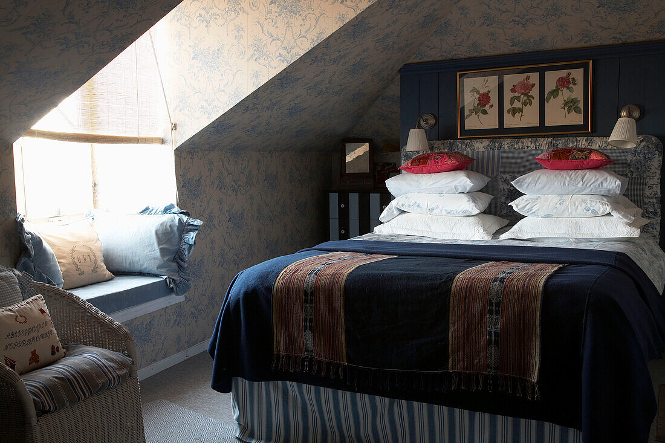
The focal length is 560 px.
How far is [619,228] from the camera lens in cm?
290

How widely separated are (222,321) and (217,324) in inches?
1.4

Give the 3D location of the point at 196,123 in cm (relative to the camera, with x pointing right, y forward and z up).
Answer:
(-82, 339, 59)

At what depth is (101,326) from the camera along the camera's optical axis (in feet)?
7.37

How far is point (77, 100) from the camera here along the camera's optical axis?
2992 mm

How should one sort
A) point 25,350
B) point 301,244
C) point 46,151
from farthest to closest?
point 301,244 > point 46,151 > point 25,350

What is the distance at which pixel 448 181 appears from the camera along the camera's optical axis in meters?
3.50

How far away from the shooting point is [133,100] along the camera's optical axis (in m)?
3.30

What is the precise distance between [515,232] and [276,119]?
5.64ft

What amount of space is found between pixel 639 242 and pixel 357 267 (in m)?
1.70

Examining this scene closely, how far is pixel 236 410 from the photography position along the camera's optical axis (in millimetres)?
2477

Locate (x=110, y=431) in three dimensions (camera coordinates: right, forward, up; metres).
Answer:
(-0.82, 2.08, -0.78)

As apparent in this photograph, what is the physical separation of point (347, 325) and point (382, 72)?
2432 mm

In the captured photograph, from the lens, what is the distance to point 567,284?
193 cm

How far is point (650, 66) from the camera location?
135 inches

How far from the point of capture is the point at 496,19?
359cm

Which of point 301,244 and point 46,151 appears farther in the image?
point 301,244

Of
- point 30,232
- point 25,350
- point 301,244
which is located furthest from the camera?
point 301,244

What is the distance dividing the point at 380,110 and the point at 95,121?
2.34 meters

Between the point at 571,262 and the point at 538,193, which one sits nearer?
the point at 571,262

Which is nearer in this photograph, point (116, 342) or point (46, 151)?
point (116, 342)

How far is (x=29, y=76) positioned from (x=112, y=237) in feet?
3.82

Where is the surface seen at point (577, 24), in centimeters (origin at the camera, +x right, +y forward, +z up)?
(151, 347, 122)
